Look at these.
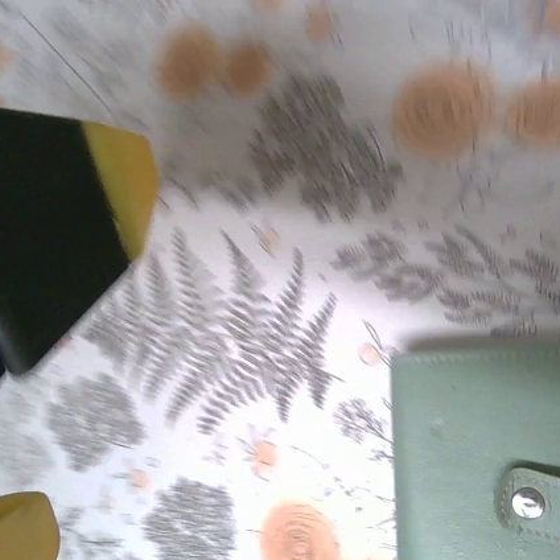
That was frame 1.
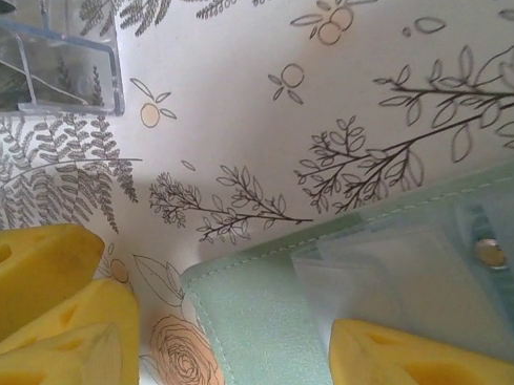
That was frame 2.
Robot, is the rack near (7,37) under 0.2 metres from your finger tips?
Yes.
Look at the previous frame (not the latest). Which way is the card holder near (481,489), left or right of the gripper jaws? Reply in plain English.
Should be right.
